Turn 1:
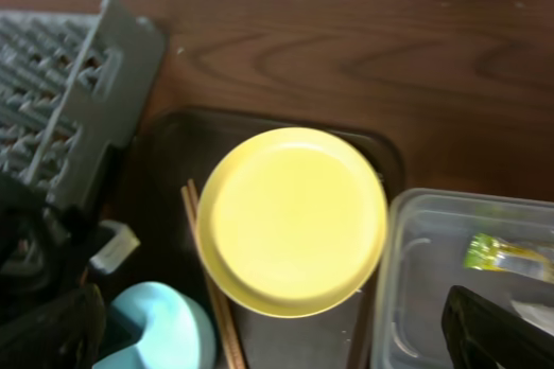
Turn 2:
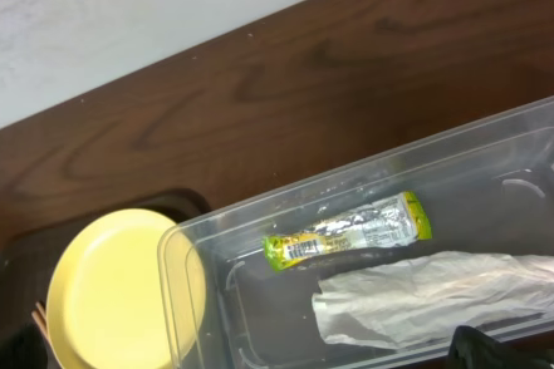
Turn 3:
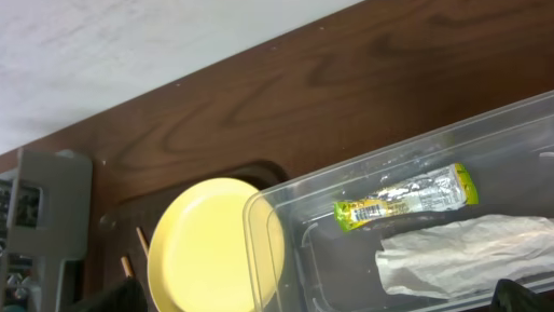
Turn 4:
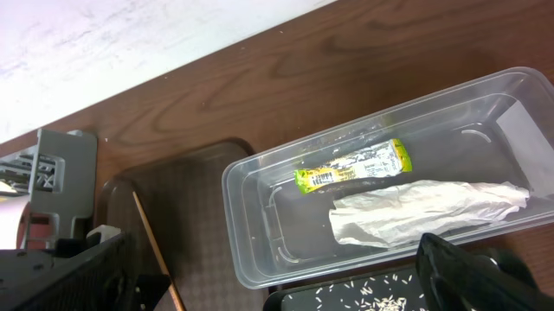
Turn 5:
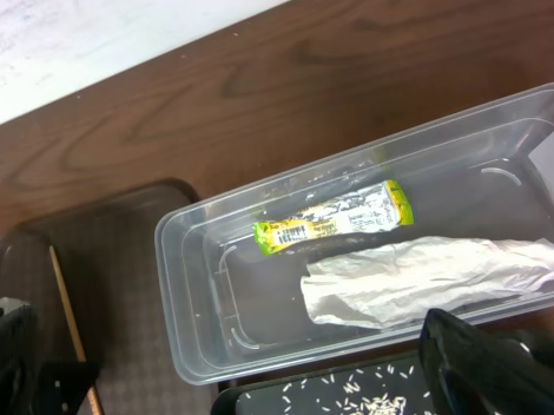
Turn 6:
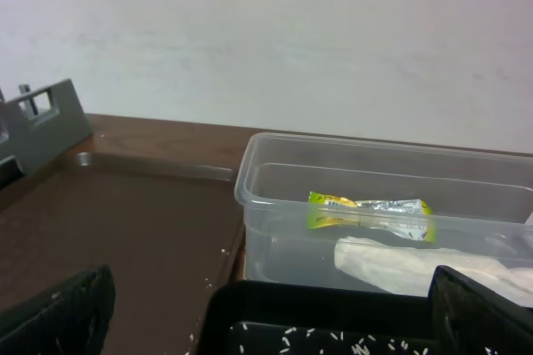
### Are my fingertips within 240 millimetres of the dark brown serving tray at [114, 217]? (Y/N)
N

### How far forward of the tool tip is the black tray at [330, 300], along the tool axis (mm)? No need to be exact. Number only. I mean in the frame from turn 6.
120

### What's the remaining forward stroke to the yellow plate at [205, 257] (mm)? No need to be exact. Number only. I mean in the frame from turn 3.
283

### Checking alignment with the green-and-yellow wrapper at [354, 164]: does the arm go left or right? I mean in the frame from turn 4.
right

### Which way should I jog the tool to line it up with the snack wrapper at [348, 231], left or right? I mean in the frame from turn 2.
right

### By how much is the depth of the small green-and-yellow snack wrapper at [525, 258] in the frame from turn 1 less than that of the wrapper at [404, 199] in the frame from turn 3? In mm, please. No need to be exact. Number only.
78

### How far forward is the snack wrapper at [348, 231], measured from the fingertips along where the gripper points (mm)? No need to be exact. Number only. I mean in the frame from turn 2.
228

